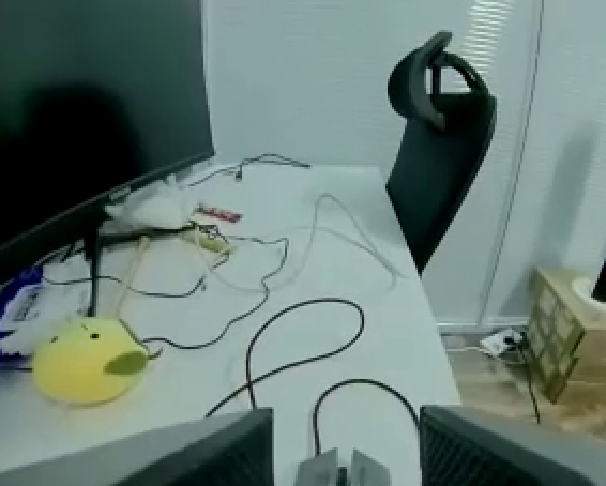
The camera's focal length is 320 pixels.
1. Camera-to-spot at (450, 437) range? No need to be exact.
The depth is 9 centimetres.
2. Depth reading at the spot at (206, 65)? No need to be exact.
Looks like 107 centimetres.
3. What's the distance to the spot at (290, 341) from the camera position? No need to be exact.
I'd say 33 centimetres.
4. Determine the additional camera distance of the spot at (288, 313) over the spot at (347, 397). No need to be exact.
11 centimetres more distance.
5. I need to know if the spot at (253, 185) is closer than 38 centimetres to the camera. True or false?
False.
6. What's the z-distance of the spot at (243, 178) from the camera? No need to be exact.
Maybe 95 centimetres.
